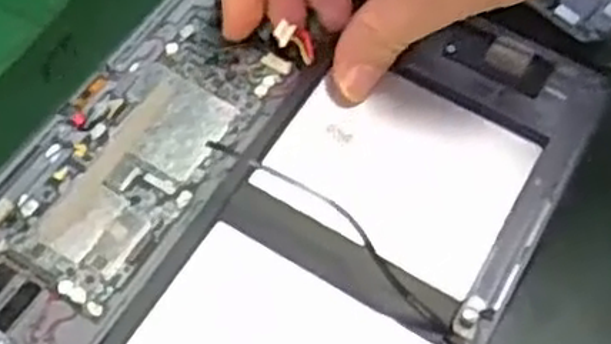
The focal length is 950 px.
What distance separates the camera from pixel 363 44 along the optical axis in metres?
0.342

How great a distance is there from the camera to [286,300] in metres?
0.309

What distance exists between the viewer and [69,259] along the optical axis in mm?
304

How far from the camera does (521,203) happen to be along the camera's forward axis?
33.8 centimetres

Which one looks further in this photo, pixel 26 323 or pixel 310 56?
pixel 310 56

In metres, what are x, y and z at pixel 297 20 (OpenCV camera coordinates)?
(-0.003, -0.058, 0.360)

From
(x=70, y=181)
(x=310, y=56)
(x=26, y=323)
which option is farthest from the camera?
(x=310, y=56)

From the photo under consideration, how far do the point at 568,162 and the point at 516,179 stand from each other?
0.020 meters

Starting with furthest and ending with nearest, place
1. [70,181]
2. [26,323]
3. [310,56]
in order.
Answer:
[310,56] → [70,181] → [26,323]

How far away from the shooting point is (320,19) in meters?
0.369

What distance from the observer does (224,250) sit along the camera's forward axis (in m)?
0.314

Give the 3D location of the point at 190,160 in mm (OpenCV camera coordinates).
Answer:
(-41, -4, 331)

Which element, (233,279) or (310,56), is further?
(310,56)

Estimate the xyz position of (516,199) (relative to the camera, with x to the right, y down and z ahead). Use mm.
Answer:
(74, 9, 340)

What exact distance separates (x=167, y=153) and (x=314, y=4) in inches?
3.38

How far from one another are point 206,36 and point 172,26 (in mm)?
14

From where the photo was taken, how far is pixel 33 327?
291 millimetres

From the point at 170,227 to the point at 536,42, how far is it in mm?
164

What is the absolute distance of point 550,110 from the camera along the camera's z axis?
0.361 metres

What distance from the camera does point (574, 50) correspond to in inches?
14.68

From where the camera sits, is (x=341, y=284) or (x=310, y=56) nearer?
(x=341, y=284)

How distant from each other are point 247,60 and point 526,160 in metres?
0.109

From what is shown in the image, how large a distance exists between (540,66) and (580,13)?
0.112ft
